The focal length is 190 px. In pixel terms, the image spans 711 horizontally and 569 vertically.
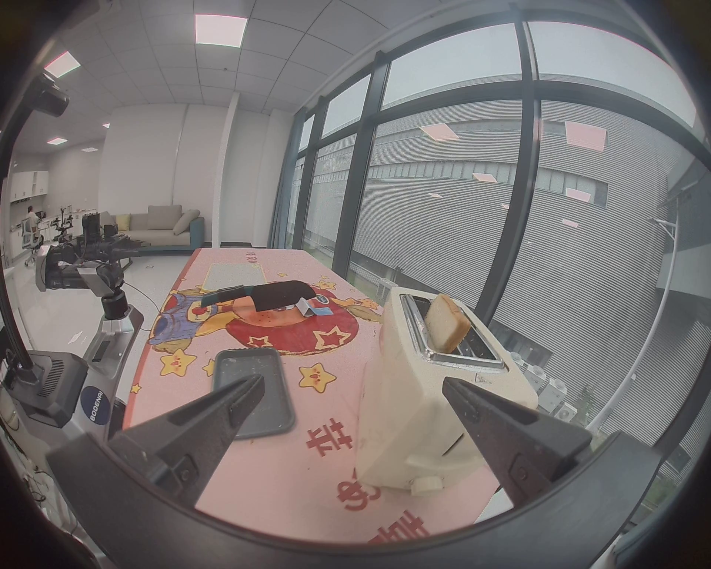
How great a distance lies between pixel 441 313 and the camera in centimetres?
18.8

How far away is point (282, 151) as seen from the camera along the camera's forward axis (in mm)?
3105

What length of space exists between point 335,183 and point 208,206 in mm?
2574

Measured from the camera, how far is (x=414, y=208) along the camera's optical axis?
131.0cm

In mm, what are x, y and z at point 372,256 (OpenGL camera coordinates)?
(158, 251, -1716)

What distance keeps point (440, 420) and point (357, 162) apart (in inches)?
79.24

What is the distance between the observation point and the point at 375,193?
1649 millimetres

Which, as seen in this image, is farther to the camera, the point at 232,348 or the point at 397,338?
the point at 232,348

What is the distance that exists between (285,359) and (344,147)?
7.904ft

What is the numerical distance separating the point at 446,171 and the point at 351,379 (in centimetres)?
132.1

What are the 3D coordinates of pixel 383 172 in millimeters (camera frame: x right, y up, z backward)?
(251, 993, -1552)

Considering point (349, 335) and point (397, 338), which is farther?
point (349, 335)

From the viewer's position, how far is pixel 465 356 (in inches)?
6.11

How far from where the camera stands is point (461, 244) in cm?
103.4

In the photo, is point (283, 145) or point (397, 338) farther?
point (283, 145)

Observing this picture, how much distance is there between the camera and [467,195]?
974mm

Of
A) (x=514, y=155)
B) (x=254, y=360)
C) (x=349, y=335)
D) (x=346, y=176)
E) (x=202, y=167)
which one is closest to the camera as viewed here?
(x=254, y=360)

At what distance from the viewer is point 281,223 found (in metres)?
3.397

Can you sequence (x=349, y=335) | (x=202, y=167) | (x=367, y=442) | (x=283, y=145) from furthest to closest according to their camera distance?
(x=283, y=145) > (x=202, y=167) > (x=349, y=335) > (x=367, y=442)

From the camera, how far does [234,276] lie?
59.3 centimetres

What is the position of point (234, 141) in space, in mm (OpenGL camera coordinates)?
(-2222, 2640, -2684)

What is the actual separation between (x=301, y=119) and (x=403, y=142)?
2.709m

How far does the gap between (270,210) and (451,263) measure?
11.526 feet
